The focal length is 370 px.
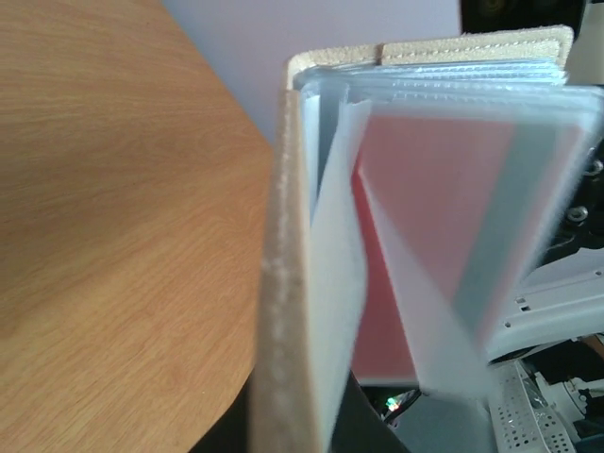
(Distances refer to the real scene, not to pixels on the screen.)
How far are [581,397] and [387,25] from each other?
124.0cm

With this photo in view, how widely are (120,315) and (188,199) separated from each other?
17.1 cm

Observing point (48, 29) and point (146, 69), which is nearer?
point (48, 29)

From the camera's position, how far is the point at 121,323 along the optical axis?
276 mm

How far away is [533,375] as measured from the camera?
4.006 feet

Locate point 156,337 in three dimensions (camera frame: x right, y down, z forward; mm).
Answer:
(-113, 90, 292)

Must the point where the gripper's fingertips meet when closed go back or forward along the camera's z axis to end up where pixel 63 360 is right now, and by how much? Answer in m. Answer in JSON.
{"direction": "forward", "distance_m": 0.138}

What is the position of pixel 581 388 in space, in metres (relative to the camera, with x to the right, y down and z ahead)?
(0.877, 0.510, 1.136)

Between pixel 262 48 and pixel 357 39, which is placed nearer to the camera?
pixel 357 39

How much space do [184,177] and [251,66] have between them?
350 millimetres

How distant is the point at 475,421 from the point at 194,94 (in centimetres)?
75.6

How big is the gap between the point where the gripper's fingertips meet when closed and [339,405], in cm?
3.5

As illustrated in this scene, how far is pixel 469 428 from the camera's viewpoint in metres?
0.64

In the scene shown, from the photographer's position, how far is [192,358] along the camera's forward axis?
0.31 m

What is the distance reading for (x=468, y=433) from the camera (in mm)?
628

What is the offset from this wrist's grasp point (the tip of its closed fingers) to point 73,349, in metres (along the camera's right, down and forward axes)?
(-0.149, 0.049, 0.145)

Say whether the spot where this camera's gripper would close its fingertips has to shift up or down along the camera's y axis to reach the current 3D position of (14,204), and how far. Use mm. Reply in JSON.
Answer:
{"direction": "up", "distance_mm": 48}

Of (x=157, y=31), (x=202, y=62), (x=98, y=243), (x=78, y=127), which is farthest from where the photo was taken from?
(x=202, y=62)

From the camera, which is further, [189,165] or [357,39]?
[357,39]

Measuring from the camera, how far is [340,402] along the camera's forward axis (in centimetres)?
6.1

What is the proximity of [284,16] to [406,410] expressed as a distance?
2.149 ft

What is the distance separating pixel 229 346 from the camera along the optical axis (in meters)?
0.34

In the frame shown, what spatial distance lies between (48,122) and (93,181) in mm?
67

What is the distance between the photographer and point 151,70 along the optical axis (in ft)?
1.68

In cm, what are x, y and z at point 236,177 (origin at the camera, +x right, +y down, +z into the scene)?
(-8.9, -6.6, 52.8)

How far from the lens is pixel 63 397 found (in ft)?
0.73

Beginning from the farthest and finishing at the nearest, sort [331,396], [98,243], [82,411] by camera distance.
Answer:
1. [98,243]
2. [82,411]
3. [331,396]
